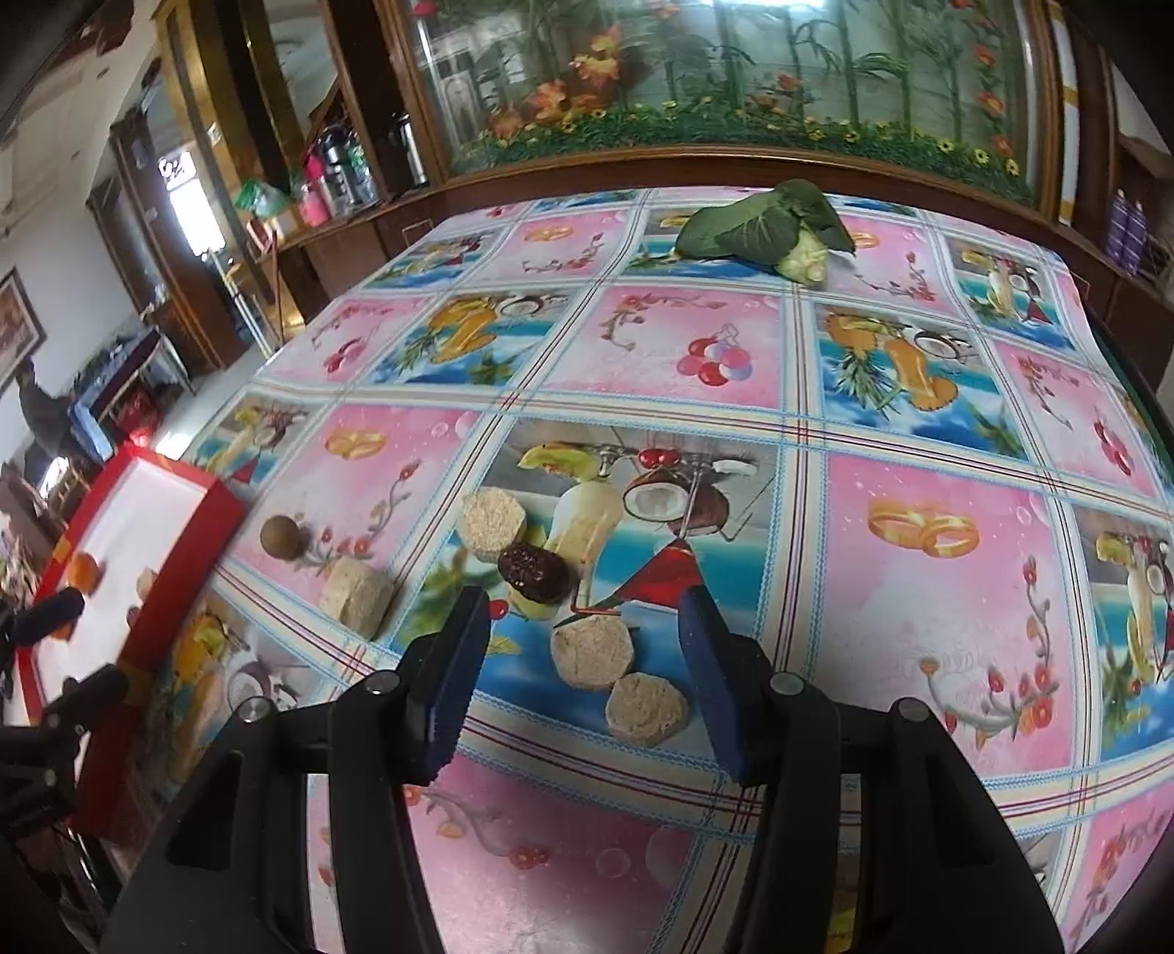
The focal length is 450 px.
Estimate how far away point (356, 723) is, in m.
0.062
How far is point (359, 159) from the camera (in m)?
1.172
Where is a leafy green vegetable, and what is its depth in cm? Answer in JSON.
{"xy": [764, 227], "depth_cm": 26.6}
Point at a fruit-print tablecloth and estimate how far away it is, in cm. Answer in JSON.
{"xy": [918, 588], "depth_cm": 12.4}
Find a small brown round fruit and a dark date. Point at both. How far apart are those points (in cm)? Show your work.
Small brown round fruit: pixel (283, 538), depth ≈ 18.2 cm
Dark date: pixel (533, 571), depth ≈ 14.6 cm
Gap across the image ≈ 12.7 cm
Depth gap = 18.2 − 14.6 = 3.6 cm
Distance = √(gap across the image² + depth gap²) = √(12.7² + 3.6²) = 13.2 cm
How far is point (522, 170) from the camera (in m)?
1.018
